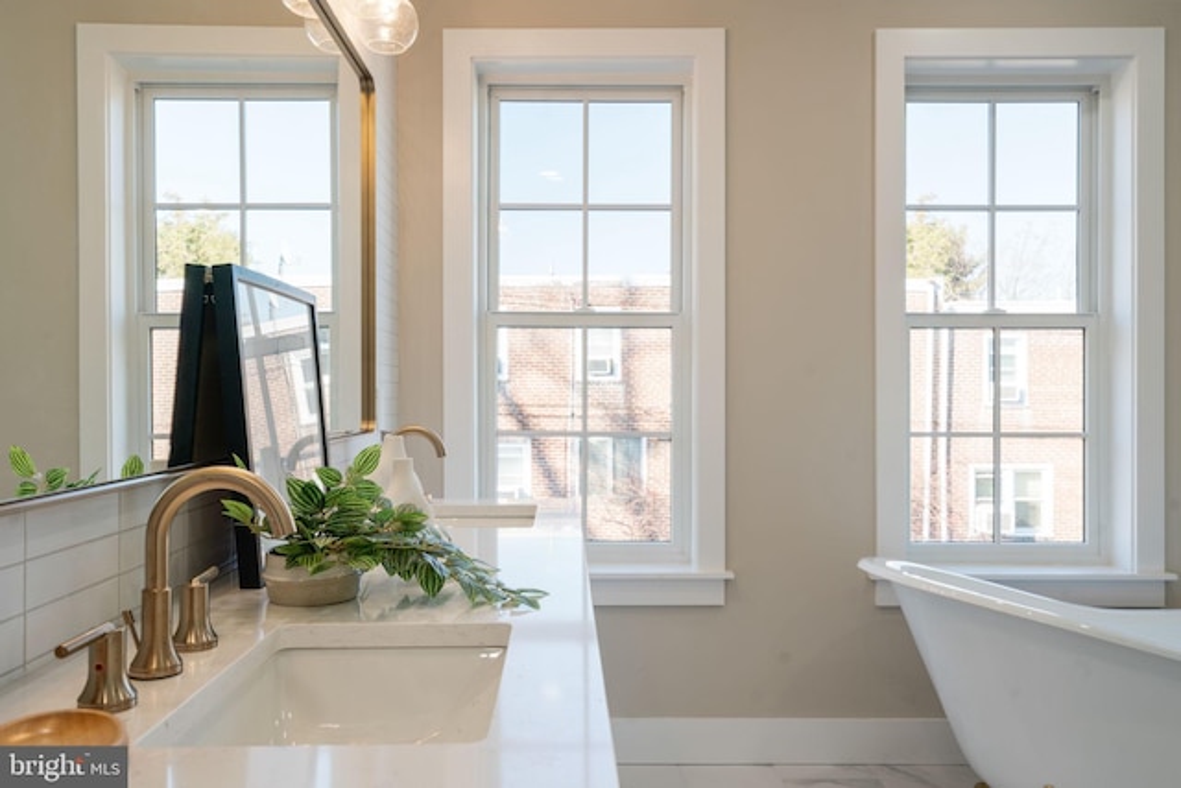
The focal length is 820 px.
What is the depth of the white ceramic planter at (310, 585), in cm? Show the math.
Edges: (263, 575), (360, 589)
Actual span ≈ 14.5 cm
Apparent span = √((360 − 263)² + (589 − 575)²) = 98 px
Depth = focal length × actual span / apparent span = 820 × 14.5 / 98 = 121.3 cm
